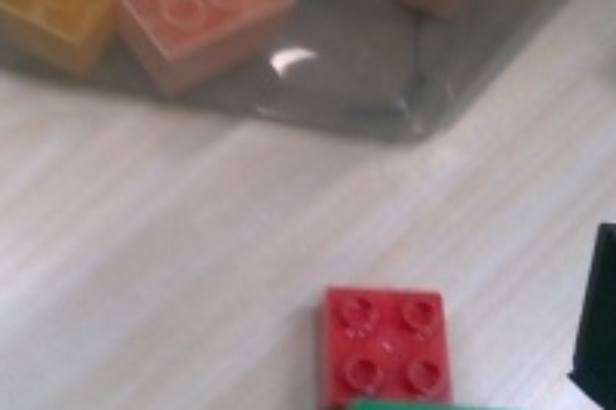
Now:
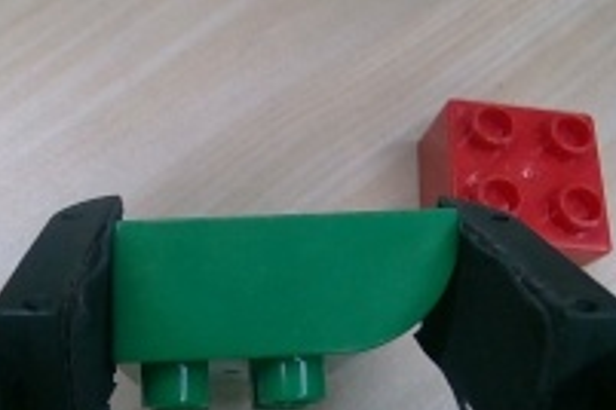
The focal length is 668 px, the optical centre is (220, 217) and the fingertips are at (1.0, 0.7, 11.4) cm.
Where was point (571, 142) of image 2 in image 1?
[419, 320]
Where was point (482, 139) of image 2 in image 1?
[349, 324]
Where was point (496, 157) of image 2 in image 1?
[361, 339]
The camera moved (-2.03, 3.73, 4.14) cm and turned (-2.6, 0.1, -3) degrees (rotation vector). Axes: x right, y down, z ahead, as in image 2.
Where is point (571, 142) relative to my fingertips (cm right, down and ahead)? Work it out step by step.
Match in image 1: (419, 320)
Lens distortion: small
With the camera's turn undone = (419, 320) rotated by (2.6, -0.1, 3) degrees = (412, 299)
Disparity in x = 412 - 571 = -159 px
Pixels from centre = 412 - 220 = 192 px
Depth = (focal length * move right - pixels from centre * move ahead) / disparity = (668 * (-2.03) - 192 * 4.14) / (-159) = (-1356.04 - 794.88) / (-159) = -2150.92 / (-159) = 13.5 cm
Right of the camera = (x - centre x) * depth / focal length = (571 - 220) * 13.5 / 668 = 7.1 cm
Down from the camera = (y - centre y) * depth / focal length = (142 - 217) * 13.5 / 668 = -1.5 cm
From the fingertips = (right, down, depth) - fingertips = (7.1, -1.5, 13.5) - (1.0, 0.7, 11.4) = (6.1, -2.2, 2.1) cm
Is that point where the fingertips would close? no
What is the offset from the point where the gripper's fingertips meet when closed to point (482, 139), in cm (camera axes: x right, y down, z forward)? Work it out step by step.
Match in image 1: (349, 324)
Lens distortion: small
With the camera's turn undone = (349, 324) rotated by (2.6, -0.1, 3) degrees = (342, 300)
Disparity in y = 300 - 139 = 161 px
Pixels from centre = 300 - 217 = 83 px
Depth = (focal length * move down - pixels from centre * move ahead) / disparity = (668 * 3.73 - 83 * 4.14) / 161 = (2491.64 - 343.62) / 161 = 2148.02 / 161 = 13.3 cm
Right of the camera = (x - centre x) * depth / focal length = (482 - 220) * 13.3 / 668 = 5.2 cm
Down from the camera = (y - centre y) * depth / focal length = (139 - 217) * 13.3 / 668 = -1.6 cm
From the fingertips = (right, down, depth) - fingertips = (5.2, -1.6, 13.3) - (1.0, 0.7, 11.4) = (4.2, -2.3, 1.9) cm
Is that point where the fingertips would close? no
